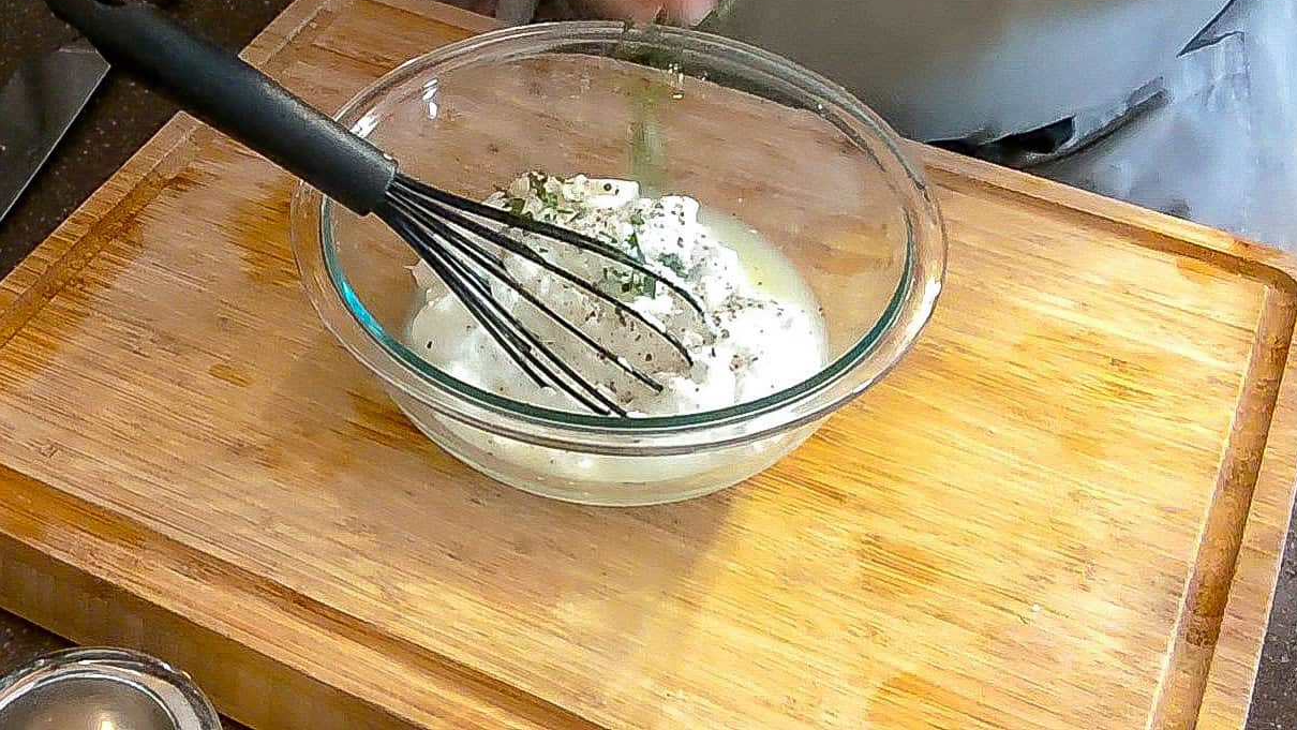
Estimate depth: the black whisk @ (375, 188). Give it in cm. 79.1
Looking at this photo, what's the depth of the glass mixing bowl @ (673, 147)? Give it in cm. 96.4
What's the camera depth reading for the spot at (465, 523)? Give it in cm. 81.1
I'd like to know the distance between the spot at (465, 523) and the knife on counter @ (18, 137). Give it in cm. 26.4
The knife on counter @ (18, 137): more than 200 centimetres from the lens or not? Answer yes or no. No.
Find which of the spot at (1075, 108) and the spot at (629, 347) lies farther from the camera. spot at (1075, 108)
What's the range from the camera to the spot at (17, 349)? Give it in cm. 85.6
